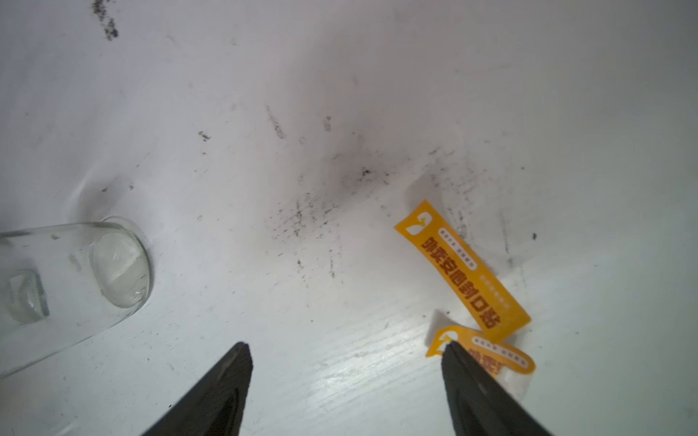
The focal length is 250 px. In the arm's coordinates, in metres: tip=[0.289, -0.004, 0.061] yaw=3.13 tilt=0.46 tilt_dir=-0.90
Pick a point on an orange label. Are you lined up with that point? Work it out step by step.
Orange label: pixel (500, 317)
Going straight down, the gripper lands at: (375, 297)
Offset right in the image ≈ 0.062 m
Offset up in the image ≈ 0.006 m (measured parallel to the ground, though from here the point appears below the landing spot)
Image right, in the arm's axes = (cos(yaw), sin(yaw)) = (cos(3.13), sin(3.13)) = (-1.000, 0.012)
Image up, in the arm's axes = (-sin(yaw), cos(yaw)) = (-0.012, -1.000)
Move = offset right · image right + offset up · image up = 0.062 · (-1.000, 0.012) + 0.006 · (-0.012, -1.000) = (-0.062, -0.005) m
New position = tip + move = (0.289, -0.004) + (-0.062, -0.005) = (0.227, -0.009) m
Length of the move = √((-0.062)² + (-0.005)²) = 0.062 m
Lined up (within 0.02 m)? 0.062 ≥ 0.02, so no
